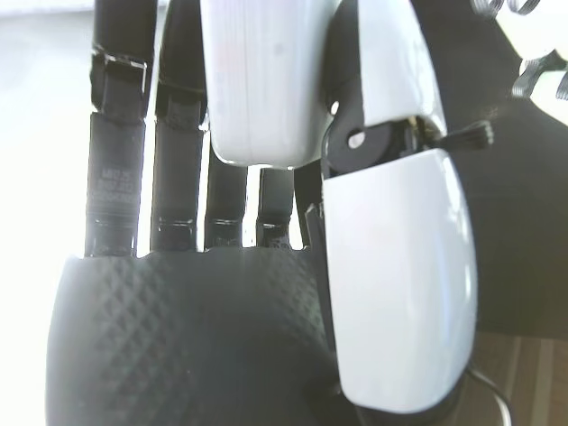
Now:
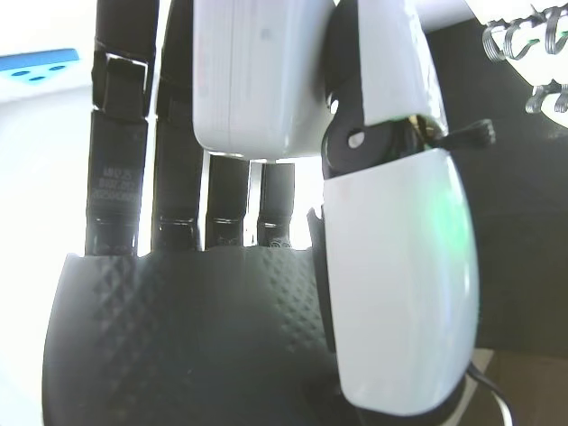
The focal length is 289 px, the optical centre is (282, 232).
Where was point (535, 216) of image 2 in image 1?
[480, 202]
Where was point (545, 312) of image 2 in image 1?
[485, 293]
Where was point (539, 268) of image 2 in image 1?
[481, 252]
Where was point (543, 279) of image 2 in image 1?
[484, 262]
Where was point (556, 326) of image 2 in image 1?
[494, 305]
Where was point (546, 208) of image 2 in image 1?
[491, 195]
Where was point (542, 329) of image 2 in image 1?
[481, 309]
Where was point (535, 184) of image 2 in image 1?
[483, 170]
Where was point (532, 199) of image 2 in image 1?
[478, 185]
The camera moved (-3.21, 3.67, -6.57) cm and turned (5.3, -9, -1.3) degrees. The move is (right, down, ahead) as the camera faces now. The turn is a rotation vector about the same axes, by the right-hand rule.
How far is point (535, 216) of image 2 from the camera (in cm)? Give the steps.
Same point in image 1: (480, 202)
Lens distortion: too large to triangulate
Depth by eye: about 64.6 cm
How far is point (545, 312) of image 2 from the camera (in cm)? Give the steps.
Same point in image 1: (485, 293)
Lens distortion: too large to triangulate
Depth by eye: about 72.8 cm
